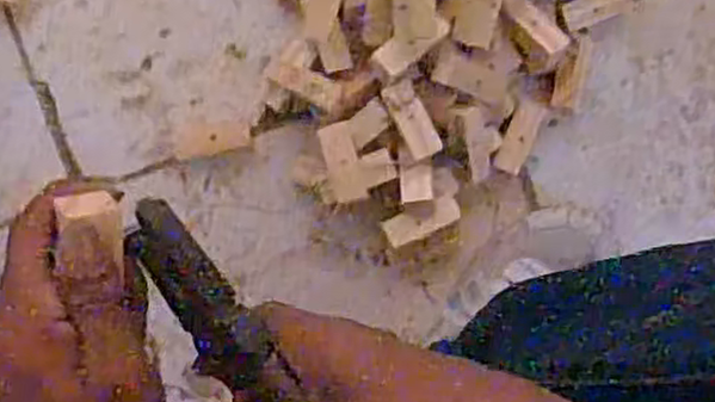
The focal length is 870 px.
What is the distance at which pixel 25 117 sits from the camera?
0.603 meters

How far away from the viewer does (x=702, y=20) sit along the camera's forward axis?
0.628 metres

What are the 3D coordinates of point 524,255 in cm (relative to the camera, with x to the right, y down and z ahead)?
(11.0, 3.6, 56.7)

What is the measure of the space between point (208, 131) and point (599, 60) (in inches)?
10.99

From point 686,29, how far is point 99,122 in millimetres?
420

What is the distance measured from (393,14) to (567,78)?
0.142 metres

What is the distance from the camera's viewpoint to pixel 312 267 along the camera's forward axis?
0.613 metres

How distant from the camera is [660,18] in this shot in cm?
62.4

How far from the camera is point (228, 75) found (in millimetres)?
609

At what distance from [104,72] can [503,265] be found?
0.992 feet

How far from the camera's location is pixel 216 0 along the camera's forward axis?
0.613m

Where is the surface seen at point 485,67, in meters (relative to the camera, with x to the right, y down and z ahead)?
(0.085, -0.089, 0.582)

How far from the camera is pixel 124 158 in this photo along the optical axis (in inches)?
23.81

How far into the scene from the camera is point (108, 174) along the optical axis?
1.981 feet

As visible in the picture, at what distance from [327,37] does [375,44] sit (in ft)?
0.120

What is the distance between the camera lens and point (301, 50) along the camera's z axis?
0.585 m

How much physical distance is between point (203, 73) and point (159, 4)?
56mm

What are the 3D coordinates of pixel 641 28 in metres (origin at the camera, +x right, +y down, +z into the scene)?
(0.203, -0.123, 0.624)
